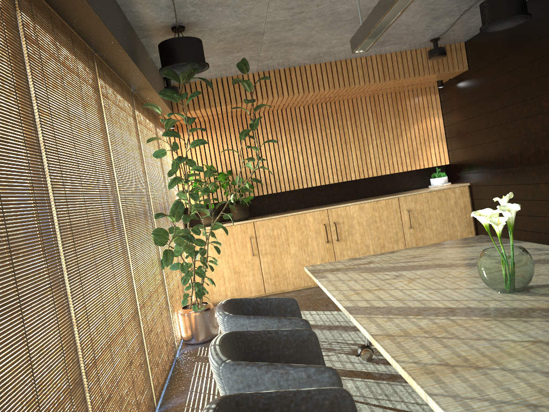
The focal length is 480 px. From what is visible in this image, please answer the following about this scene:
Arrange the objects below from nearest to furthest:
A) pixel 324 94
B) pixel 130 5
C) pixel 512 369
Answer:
pixel 512 369 < pixel 130 5 < pixel 324 94

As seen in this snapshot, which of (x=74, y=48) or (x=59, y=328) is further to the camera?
(x=74, y=48)

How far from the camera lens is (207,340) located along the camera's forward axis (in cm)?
576

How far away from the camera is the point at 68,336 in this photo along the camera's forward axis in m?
2.43

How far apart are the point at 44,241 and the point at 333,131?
6.65 metres

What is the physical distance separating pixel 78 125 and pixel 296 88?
4.55 metres

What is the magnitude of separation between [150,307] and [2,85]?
109 inches

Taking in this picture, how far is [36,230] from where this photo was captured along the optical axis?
89.1 inches

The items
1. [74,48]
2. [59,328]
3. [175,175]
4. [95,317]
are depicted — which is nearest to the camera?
[59,328]

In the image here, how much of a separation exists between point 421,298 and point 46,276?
2.07 metres

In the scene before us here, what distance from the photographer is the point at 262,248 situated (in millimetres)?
7787

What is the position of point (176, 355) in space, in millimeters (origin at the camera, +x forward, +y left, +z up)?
(5493, 1130, -1725)

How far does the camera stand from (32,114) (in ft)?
8.05

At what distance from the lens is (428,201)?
315 inches

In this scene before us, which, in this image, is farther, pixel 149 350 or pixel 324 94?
pixel 324 94

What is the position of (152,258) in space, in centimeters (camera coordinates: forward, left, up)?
(496, 127, -55)

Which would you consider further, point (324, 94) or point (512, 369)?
point (324, 94)

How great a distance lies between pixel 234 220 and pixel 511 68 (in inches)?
184

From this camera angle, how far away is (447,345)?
205 centimetres

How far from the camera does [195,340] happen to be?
5.73 meters

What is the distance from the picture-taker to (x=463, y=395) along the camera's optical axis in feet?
5.25

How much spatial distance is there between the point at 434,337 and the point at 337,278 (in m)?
1.63

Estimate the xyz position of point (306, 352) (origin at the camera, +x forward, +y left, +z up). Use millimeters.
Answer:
(2893, -197, -889)
